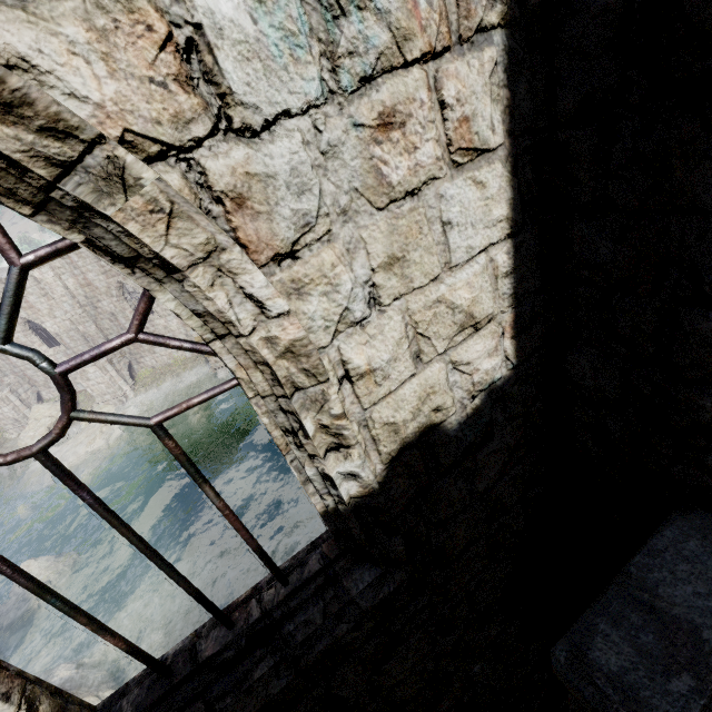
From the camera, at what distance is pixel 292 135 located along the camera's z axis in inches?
47.9

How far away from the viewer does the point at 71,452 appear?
23500 millimetres

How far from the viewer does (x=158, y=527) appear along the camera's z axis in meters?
17.0

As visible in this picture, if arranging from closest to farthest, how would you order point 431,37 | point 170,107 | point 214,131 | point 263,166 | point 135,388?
point 170,107
point 214,131
point 263,166
point 431,37
point 135,388

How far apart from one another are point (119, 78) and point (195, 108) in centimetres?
19

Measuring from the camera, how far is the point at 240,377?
5.12 feet

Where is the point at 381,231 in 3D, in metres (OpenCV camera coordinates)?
(0.11, -0.52, 1.50)

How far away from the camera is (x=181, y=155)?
1.09 m

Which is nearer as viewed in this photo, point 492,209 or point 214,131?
point 214,131

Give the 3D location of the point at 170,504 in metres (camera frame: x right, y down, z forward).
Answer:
(-9.37, 7.51, 18.00)

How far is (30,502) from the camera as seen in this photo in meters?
21.8

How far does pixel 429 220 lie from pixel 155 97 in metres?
1.09

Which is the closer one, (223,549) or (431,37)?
(431,37)

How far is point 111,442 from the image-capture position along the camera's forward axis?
2386cm

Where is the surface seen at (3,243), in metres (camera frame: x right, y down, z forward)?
(-1.09, -0.35, 1.10)

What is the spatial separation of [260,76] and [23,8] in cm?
57

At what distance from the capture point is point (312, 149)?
1.26m

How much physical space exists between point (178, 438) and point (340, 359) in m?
23.7

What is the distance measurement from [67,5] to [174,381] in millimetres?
29254

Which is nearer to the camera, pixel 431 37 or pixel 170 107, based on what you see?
pixel 170 107

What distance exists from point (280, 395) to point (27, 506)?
97.0ft

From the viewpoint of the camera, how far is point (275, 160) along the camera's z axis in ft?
4.00

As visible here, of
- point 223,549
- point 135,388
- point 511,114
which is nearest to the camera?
point 511,114
